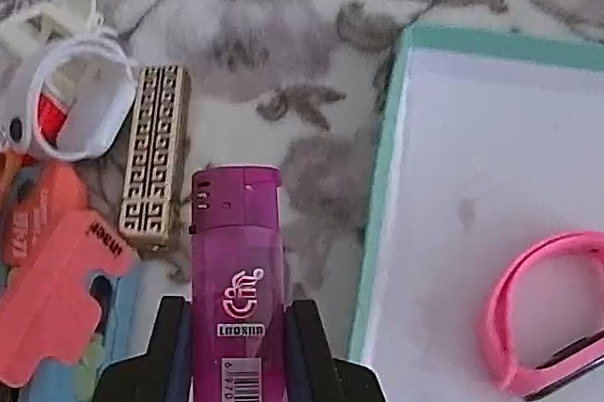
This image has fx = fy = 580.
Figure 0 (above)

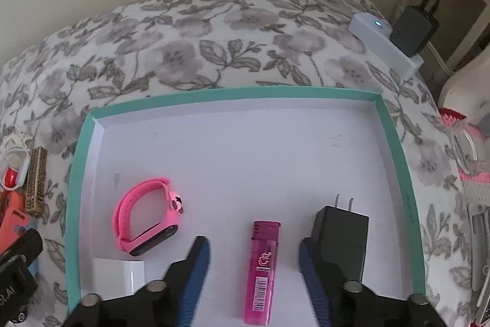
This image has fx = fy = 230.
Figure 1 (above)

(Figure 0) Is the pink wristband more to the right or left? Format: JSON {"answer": "right"}
